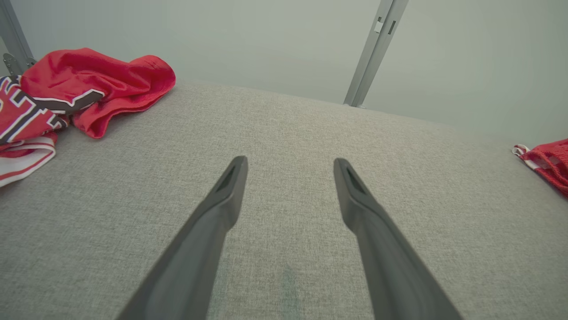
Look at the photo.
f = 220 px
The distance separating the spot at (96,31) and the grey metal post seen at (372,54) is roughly 26.0 inches.
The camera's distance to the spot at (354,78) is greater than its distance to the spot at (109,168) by 17.7 inches.
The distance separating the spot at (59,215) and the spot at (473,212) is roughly 14.2 inches.
